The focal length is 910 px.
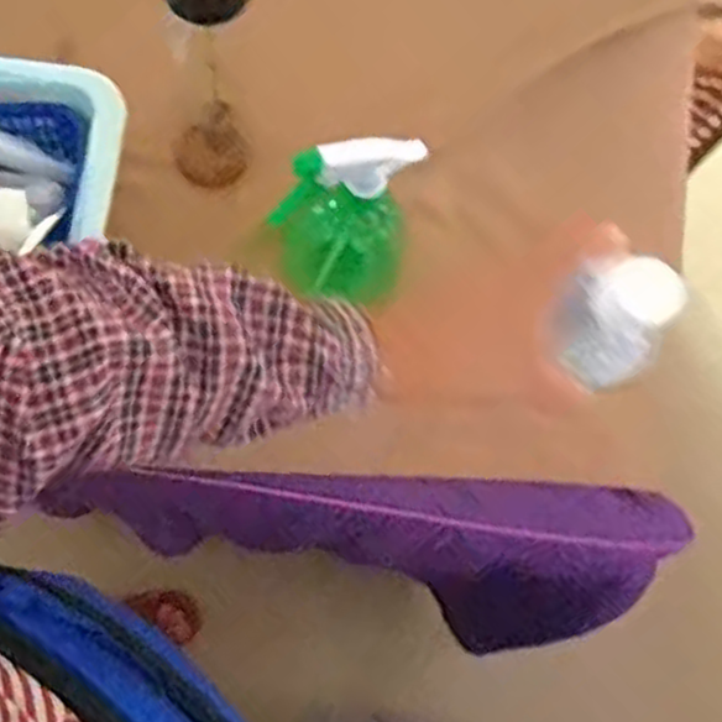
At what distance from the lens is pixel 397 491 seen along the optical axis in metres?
0.695

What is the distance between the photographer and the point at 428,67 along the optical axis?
781 mm

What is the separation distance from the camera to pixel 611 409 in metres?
2.141

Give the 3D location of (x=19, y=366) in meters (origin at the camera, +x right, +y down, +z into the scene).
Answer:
(-0.120, 0.002, 0.307)

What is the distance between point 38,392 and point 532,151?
58.5 centimetres

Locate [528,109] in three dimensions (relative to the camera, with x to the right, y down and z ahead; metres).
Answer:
(0.139, -0.215, 0.797)

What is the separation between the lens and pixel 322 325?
14.92 inches

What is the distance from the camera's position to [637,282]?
16.57 inches

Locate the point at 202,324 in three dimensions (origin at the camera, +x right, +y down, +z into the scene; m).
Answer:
(-0.063, -0.014, 0.350)

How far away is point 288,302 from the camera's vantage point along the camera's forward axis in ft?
1.222

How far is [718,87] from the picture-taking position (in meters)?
1.213

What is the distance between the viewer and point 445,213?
0.809 metres

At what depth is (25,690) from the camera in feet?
1.035
